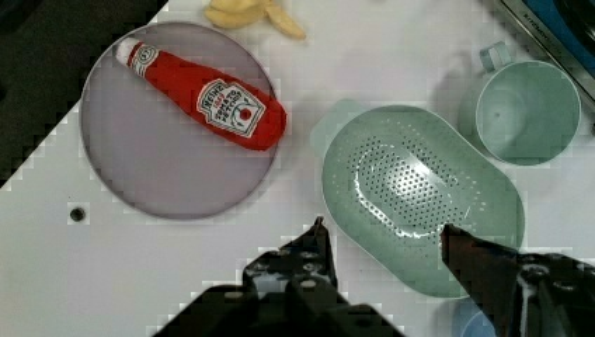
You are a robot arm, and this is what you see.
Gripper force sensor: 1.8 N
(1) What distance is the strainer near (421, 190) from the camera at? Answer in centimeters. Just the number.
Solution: 53.6
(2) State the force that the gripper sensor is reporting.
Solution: 1.8 N
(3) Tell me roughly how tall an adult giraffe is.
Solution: An adult giraffe is roughly 4.5 to 5.5 metres tall.
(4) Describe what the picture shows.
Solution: A robot gripper is held over a white surface with a red Heinz ketchup bottle on a grey-purple plate, a pale green strainer, a matching green cup and a few other items around the edges.
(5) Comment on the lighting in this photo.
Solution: Bright, with glare on the strainer
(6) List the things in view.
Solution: A plate, a toy-like ketchup bottle, a green strainer, a green cup, something yellow, part of a blue round item and a black gripper.
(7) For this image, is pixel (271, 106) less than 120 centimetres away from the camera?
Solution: Yes.
